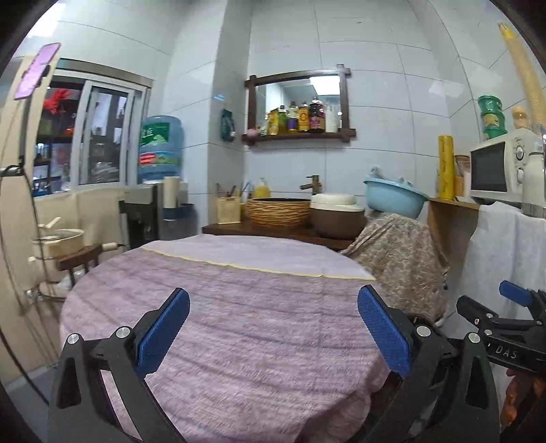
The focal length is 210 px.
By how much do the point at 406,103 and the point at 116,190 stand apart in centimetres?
187.7

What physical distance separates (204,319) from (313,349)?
178mm

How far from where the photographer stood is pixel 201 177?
3.690 feet

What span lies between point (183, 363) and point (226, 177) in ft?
3.89

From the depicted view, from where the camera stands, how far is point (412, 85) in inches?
35.19

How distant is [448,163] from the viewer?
0.77 meters

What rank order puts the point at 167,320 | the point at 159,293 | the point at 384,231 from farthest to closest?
1. the point at 384,231
2. the point at 159,293
3. the point at 167,320

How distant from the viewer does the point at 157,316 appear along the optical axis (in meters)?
0.08

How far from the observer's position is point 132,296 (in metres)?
0.34

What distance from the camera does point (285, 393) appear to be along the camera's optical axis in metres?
0.18

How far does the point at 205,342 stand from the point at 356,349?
0.694ft

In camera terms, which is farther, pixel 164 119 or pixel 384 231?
pixel 164 119

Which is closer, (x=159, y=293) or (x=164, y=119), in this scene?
(x=159, y=293)

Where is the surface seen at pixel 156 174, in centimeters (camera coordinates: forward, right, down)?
(101.4, -65.8, -30.7)

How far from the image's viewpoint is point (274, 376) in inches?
7.94

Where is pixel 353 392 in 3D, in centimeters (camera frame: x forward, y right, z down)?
(17.3, 9.2, 18.8)

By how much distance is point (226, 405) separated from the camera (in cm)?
15.5

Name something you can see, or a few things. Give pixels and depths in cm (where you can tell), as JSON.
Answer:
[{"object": "wicker basket", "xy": [278, 211], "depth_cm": 96.1}, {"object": "water dispenser", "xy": [159, 184]}, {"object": "table", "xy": [239, 307], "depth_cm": 35.4}, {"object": "counter", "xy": [273, 232]}, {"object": "brown pot", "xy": [338, 218], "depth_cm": 80.4}]
